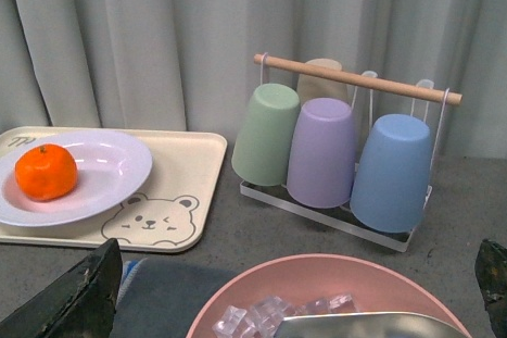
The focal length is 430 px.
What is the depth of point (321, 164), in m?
0.461
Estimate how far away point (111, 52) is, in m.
0.677
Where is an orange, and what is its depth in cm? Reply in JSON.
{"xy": [48, 170], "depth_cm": 56.1}
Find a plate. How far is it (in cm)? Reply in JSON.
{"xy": [115, 161], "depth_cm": 65.5}
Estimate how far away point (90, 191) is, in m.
0.600
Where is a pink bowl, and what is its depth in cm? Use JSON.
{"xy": [301, 278], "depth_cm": 36.1}
